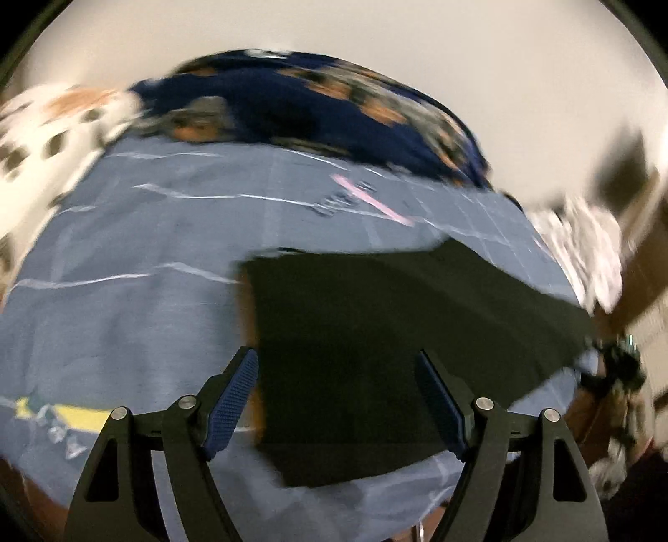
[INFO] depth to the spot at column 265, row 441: 14 cm
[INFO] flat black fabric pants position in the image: column 397, row 334
